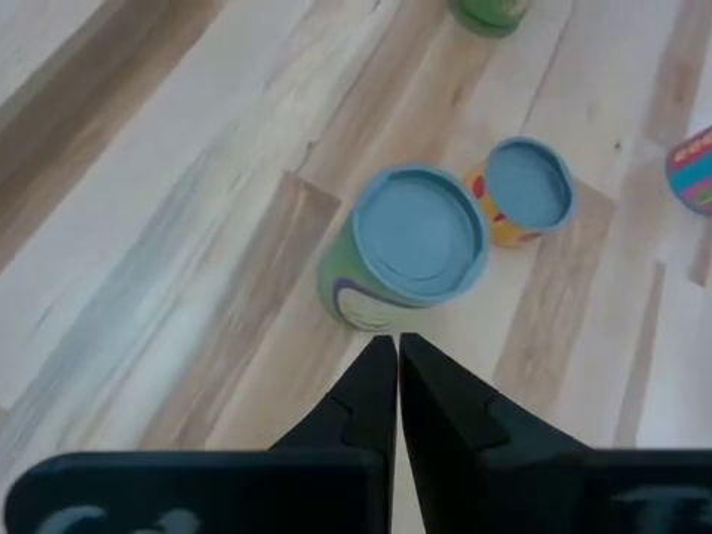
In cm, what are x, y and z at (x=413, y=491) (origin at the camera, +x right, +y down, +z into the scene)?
(3.1, 12.4, 26.3)

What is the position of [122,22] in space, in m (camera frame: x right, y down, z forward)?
(-0.133, -0.139, 0.272)

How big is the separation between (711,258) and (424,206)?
0.282 metres

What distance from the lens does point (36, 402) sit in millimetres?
228

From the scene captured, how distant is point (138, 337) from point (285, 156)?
5.40 inches

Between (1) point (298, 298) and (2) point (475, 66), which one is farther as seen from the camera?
(2) point (475, 66)

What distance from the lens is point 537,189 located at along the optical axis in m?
0.312

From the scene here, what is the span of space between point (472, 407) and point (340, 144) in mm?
265

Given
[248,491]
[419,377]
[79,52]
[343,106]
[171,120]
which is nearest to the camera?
[248,491]

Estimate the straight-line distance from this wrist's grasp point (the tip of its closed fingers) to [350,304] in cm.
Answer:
14.1

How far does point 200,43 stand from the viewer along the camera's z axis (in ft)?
1.013

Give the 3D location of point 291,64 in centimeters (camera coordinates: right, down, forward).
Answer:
(-4.3, -13.6, 32.2)

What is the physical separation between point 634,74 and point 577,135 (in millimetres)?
98

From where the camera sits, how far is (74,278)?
0.816 feet

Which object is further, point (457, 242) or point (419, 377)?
point (457, 242)

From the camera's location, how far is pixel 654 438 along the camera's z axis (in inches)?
12.28

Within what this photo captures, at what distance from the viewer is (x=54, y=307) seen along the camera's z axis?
0.242m

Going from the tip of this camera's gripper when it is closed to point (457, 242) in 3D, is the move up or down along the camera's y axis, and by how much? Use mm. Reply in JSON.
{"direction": "up", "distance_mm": 32}

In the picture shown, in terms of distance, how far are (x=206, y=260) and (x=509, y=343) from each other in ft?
0.629

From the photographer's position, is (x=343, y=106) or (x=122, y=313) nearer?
(x=122, y=313)

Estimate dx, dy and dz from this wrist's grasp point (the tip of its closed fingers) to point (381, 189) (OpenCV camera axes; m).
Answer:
(0.003, -0.056, 0.111)

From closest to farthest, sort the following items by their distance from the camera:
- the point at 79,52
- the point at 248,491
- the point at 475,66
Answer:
the point at 248,491 < the point at 79,52 < the point at 475,66

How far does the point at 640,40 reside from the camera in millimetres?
424

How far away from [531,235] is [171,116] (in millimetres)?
233

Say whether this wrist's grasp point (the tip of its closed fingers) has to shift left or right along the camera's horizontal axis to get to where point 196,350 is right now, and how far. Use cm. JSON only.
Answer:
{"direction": "left", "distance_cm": 9.4}

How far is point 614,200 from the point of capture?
0.361m

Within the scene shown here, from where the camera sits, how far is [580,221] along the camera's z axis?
347mm
